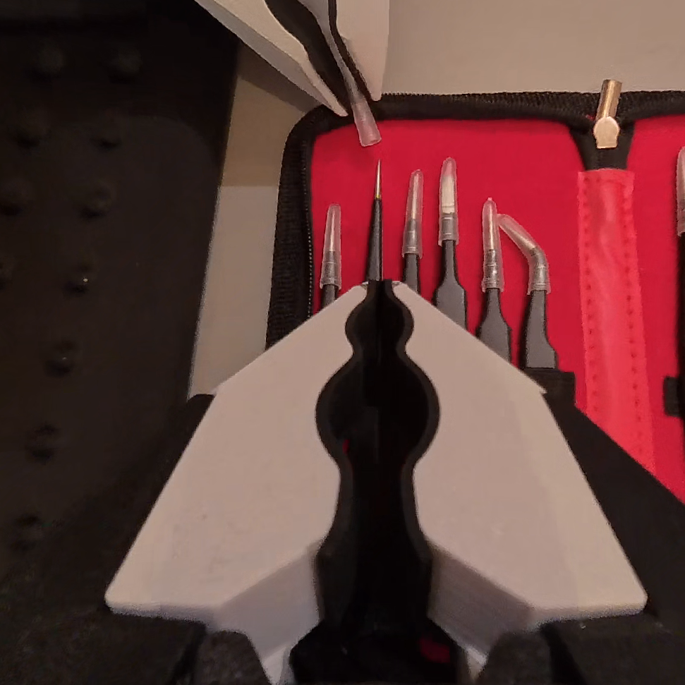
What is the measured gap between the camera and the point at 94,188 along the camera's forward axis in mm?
163

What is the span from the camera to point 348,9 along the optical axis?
0.138 metres

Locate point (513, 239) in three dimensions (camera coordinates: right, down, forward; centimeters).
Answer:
(4.8, -2.9, 15.4)

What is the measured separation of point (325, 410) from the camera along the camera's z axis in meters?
0.093

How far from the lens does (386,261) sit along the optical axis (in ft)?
0.526

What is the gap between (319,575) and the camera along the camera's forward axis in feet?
0.231

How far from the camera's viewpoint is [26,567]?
7.0 cm

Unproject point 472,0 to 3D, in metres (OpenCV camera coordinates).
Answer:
(0.044, -0.112, 0.184)

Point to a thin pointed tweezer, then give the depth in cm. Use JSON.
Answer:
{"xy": [376, 233], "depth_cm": 15.7}

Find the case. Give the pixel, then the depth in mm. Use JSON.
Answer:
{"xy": [544, 192], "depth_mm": 158}

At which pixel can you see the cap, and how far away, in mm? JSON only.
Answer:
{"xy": [365, 128], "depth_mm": 162}

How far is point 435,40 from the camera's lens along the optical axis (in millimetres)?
182

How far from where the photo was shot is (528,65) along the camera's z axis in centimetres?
17.5
